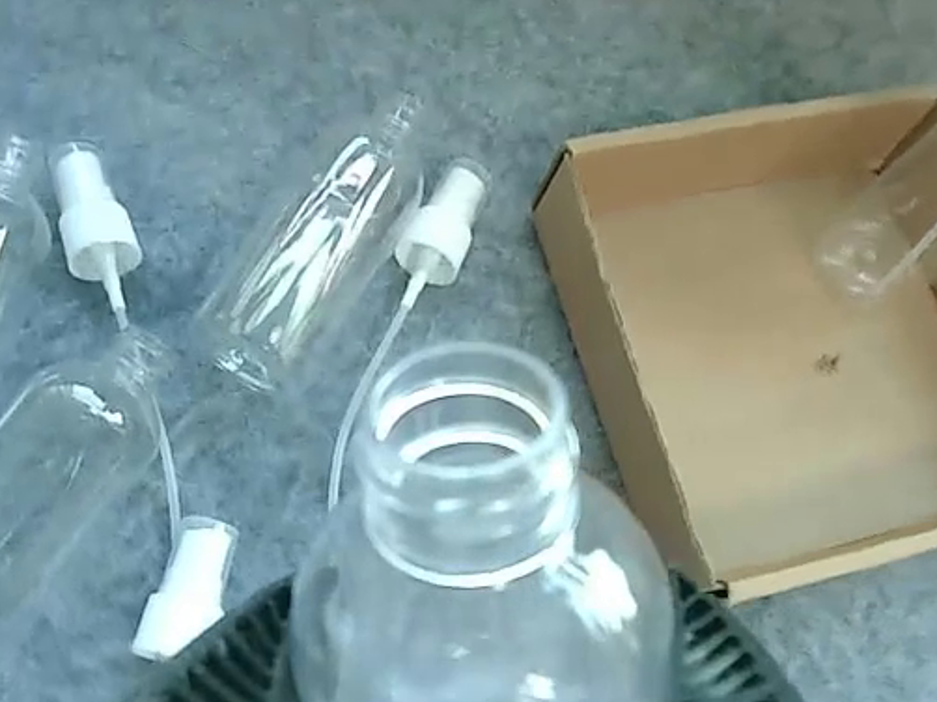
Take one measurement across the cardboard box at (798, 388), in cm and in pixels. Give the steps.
Physical size ≈ 15.9 cm
Edges: (752, 108), (830, 578)
Apparent size = √((830 - 752)² + (578 - 108)²) = 476 px
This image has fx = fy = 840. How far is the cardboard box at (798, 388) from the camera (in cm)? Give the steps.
Depth = focal length · physical size / apparent size = 840 · 15.9 / 476 = 28.1 cm
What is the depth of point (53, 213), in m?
0.287
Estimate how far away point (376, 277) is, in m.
0.296
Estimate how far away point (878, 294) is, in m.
0.319
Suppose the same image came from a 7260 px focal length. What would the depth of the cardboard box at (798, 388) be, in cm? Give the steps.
Depth = focal length · physical size / apparent size = 7260 · 15.9 / 476 = 242.5 cm
